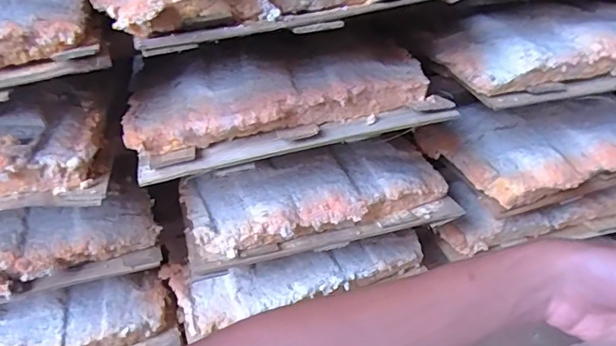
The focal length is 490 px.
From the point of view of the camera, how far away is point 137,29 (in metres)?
0.25

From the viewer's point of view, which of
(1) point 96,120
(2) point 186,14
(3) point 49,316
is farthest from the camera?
(3) point 49,316

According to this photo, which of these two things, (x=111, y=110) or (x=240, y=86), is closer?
(x=240, y=86)

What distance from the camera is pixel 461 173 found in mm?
450

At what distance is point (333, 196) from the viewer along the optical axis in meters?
0.39

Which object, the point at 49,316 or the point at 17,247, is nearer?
the point at 17,247

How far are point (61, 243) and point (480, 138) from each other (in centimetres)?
36.6

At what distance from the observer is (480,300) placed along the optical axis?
284 millimetres

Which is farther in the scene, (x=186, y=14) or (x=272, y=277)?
(x=272, y=277)

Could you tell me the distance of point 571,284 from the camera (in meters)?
0.28

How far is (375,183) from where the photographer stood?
1.335 feet

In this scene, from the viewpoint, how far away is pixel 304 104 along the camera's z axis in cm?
33.2

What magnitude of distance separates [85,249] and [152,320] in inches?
3.37

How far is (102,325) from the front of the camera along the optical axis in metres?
0.39

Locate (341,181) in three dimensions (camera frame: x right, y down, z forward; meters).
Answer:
(0.028, 0.007, 0.401)

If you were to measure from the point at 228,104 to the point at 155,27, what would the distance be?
0.09m

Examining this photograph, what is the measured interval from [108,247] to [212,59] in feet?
0.54

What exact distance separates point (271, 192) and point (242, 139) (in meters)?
0.06

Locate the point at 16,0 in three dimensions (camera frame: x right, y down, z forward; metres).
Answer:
(-0.171, -0.102, 0.282)

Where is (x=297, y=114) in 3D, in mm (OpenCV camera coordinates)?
(-7, -41, 338)

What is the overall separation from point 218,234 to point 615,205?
15.07 inches

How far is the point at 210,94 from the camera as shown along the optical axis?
34.1 centimetres

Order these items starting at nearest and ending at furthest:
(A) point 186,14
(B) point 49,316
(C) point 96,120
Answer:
(A) point 186,14, (C) point 96,120, (B) point 49,316
